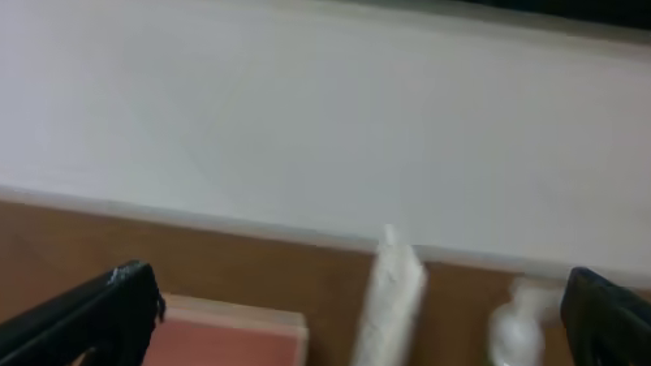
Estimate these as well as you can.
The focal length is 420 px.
Which way would a fan aimed from the bottle at pixel (522,328) at the tube push the air, right or left as seen by the camera?
Left
Would a gripper moving from the tube to the bottle at pixel (522,328) need to go rightward in the frame?
Yes
